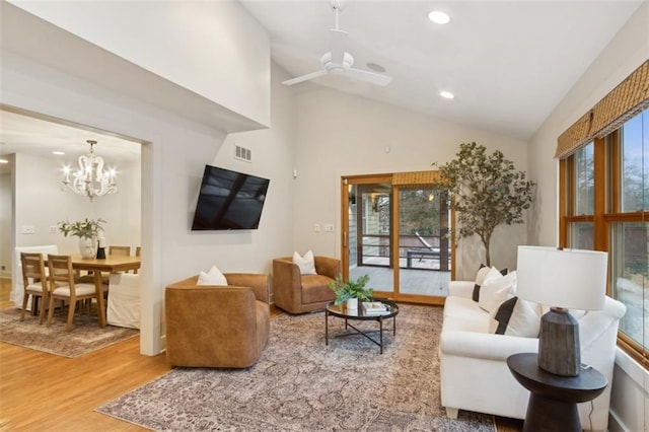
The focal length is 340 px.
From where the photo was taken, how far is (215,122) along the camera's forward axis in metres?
3.96

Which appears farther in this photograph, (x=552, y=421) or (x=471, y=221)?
(x=471, y=221)

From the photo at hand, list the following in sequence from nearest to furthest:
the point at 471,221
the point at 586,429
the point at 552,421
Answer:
1. the point at 552,421
2. the point at 586,429
3. the point at 471,221

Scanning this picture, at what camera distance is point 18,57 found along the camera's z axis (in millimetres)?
2301

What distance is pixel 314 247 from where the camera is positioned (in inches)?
246

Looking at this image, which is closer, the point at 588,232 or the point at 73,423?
the point at 73,423

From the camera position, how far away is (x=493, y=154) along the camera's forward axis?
487cm

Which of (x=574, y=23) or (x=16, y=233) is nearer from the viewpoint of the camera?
(x=574, y=23)

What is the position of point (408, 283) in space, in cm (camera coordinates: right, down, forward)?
(142, 114, 573)

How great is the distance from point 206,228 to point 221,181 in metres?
0.61

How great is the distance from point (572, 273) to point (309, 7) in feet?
10.3

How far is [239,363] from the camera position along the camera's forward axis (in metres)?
3.03

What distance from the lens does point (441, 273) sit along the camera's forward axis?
5512 mm

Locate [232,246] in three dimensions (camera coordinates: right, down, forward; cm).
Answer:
(-128, 43, 471)

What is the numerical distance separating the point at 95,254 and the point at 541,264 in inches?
219

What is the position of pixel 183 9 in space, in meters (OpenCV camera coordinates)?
(-1.19, -1.74, 2.86)

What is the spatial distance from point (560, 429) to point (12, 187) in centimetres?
839

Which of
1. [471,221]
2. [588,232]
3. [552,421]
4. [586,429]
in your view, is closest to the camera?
[552,421]

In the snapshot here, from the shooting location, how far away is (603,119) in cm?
221

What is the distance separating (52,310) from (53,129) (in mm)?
2442

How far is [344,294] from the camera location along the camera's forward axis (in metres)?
3.72

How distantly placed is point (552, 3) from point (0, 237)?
34.1ft

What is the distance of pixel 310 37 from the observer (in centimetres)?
399
